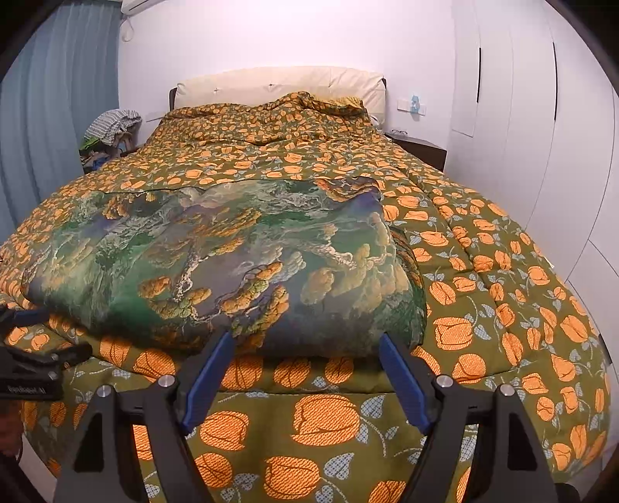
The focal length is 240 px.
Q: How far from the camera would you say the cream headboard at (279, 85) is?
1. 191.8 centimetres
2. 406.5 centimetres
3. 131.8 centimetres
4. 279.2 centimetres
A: 3. 131.8 centimetres
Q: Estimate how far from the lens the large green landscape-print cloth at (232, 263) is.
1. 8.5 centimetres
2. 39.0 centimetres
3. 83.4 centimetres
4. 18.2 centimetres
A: 4. 18.2 centimetres
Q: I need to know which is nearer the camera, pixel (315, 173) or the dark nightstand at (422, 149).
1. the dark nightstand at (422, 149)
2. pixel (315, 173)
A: 2. pixel (315, 173)
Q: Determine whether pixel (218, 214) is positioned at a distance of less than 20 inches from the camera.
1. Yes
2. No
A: 1. Yes
